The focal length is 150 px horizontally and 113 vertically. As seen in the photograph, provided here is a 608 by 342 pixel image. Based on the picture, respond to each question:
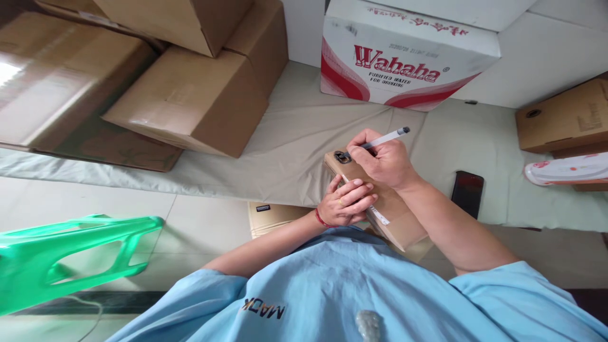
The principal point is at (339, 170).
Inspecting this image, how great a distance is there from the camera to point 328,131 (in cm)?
39.3

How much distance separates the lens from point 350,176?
25.3 cm

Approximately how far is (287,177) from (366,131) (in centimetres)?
23.5

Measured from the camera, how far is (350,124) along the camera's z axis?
0.404m

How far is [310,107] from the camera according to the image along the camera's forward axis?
1.324 ft

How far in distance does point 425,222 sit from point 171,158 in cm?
50.6

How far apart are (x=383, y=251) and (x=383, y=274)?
79 mm

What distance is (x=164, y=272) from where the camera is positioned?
73.0 cm

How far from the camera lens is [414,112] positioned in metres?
0.452

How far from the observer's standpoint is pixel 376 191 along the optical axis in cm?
25.6

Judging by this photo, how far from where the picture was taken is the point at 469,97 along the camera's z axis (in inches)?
19.35

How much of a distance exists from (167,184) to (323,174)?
330mm

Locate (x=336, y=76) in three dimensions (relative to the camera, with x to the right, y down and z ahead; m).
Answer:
(-0.007, -0.301, 0.362)

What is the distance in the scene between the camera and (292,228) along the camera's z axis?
0.979 feet

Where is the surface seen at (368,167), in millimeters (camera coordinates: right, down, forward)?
(39, -6, 197)

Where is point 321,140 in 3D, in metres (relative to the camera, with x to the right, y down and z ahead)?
(-0.046, -0.105, 0.384)

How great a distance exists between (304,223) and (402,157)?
0.250 meters

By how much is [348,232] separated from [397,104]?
1.630 ft
